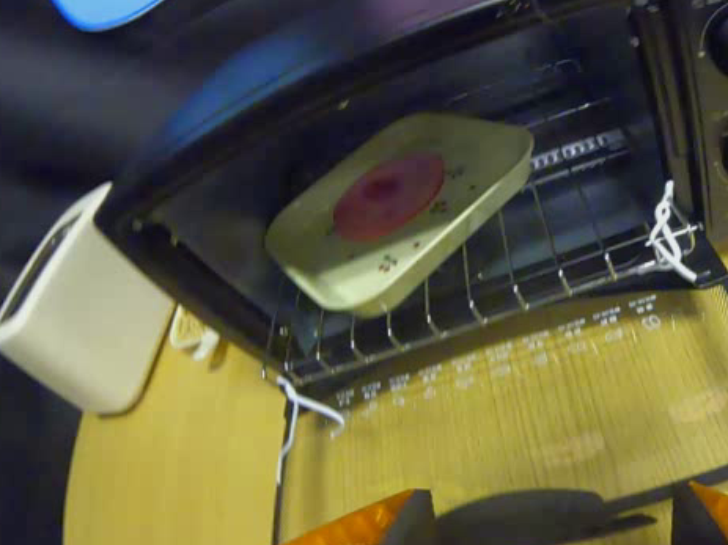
[INFO] depth to pixel (x=621, y=398): 22 cm
[INFO] closer: pixel (x=607, y=270) or pixel (x=513, y=352): Pixel (x=607, y=270)
[INFO] pixel (x=691, y=153) vs pixel (x=617, y=308) closest: Pixel (x=691, y=153)
[INFO] which nearer pixel (x=183, y=231) vs pixel (x=464, y=347): Pixel (x=183, y=231)
